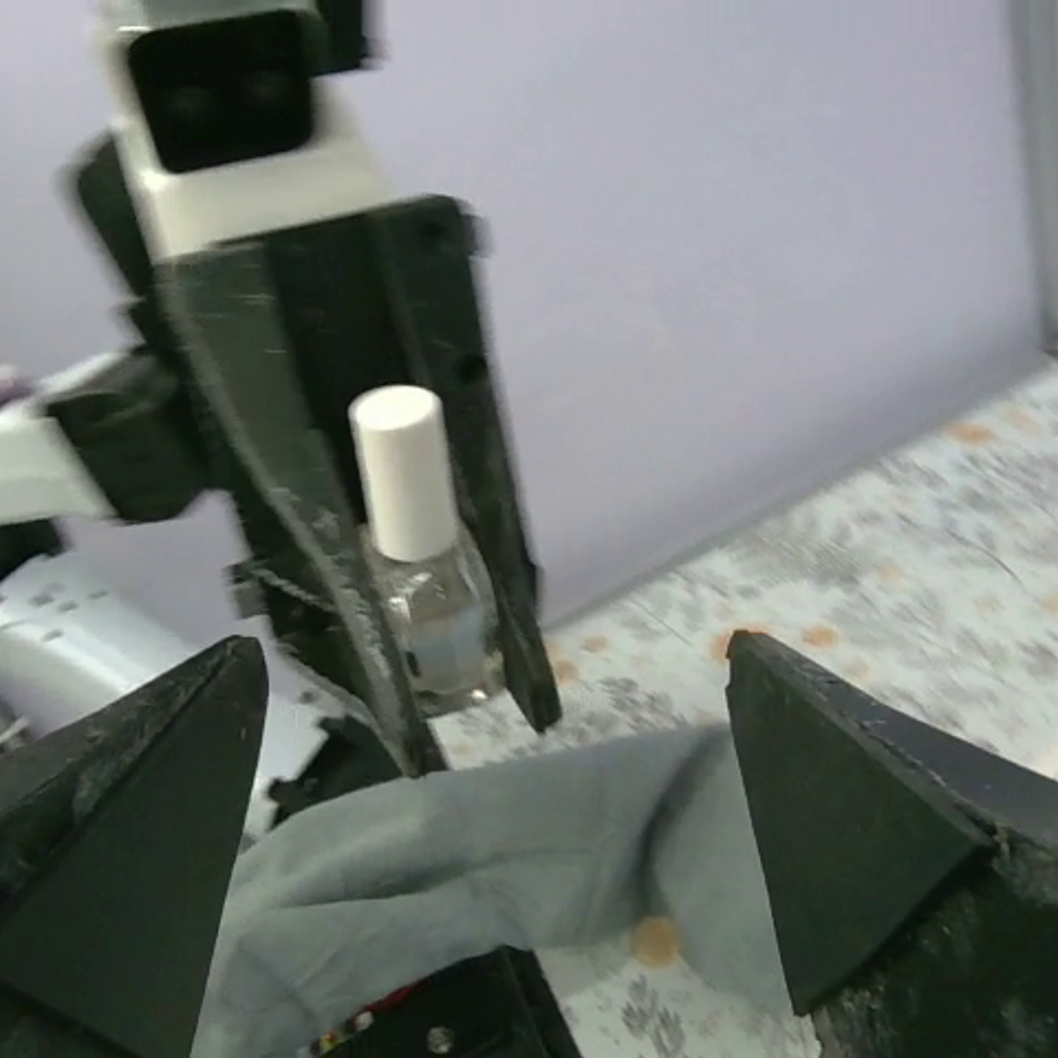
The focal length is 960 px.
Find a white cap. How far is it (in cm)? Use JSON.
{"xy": [402, 446], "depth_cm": 16.8}
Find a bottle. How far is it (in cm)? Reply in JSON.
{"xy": [428, 567], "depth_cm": 18.4}
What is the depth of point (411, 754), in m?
0.189
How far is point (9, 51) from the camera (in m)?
0.603
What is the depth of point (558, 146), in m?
0.729
